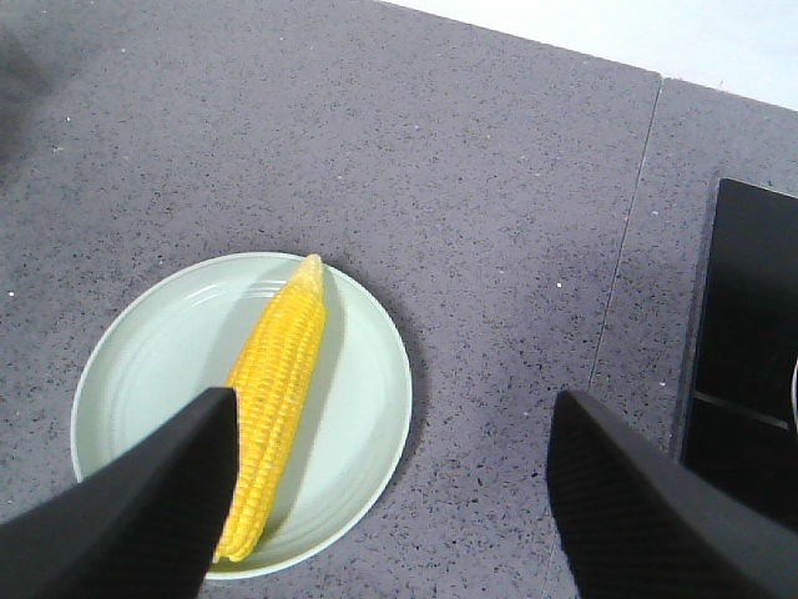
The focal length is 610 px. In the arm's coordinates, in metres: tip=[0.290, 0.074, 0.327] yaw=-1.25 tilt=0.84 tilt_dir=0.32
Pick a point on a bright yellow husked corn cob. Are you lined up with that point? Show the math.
Bright yellow husked corn cob: at (269, 374)
Spot straight below the gripper: (392, 540)
Gap right in the picture ≈ -0.069 m
Gap up in the picture ≈ 0.080 m
Picture right, in the arm's axes = (cos(yaw), sin(yaw)) = (cos(-1.25), sin(-1.25)) = (0.315, -0.949)
Picture up, in the arm's axes = (-sin(yaw), cos(yaw)) = (0.949, 0.315)
Move = gap right × picture right + gap up × picture up = -0.069 × (0.315, -0.949) + 0.080 × (0.949, 0.315) = (0.054, 0.091) m
Target = tip + move = (0.290, 0.074) + (0.054, 0.091) = (0.344, 0.165) m
Distance to move = √(0.054² + 0.091²) = 0.106 m
Lined up (within 0.02 m)? 0.106 ≥ 0.02, so no
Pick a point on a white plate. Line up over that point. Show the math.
White plate: at (172, 346)
Spot straight below the gripper: (392, 540)
Gap right in the picture ≈ -0.142 m
Gap up in the picture ≈ 0.112 m
Picture right, in the arm's axes = (cos(yaw), sin(yaw)) = (cos(-1.25), sin(-1.25)) = (0.315, -0.949)
Picture up, in the arm's axes = (-sin(yaw), cos(yaw)) = (0.949, 0.315)
Move = gap right × picture right + gap up × picture up = -0.142 × (0.315, -0.949) + 0.112 × (0.949, 0.315) = (0.062, 0.170) m
Target = tip + move = (0.290, 0.074) + (0.062, 0.170) = (0.352, 0.244) m
Distance to move = √(0.062² + 0.170²) = 0.181 m
Lined up already (within 0.02 m)? 0.181 ≥ 0.02, so no
